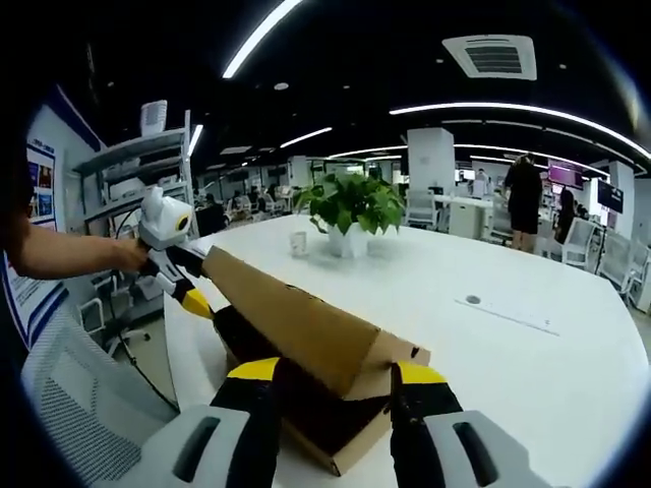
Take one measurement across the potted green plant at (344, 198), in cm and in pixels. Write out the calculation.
Real size ~ 23.0 cm
Endpoints: (327, 175), (369, 234)
Size in pixels = sqrt((369 - 327)**2 + (234 - 175)**2) = 72 px
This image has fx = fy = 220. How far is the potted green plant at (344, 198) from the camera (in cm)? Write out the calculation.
Distance from the camera = focal length * real size / size in pixels = 220 * 23.0 / 72 = 70.3 cm
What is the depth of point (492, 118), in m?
3.02
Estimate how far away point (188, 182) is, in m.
1.60
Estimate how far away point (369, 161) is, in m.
5.60
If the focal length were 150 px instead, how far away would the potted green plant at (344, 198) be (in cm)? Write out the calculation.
Distance from the camera = focal length * real size / size in pixels = 150 * 23.0 / 72 = 47.9 cm
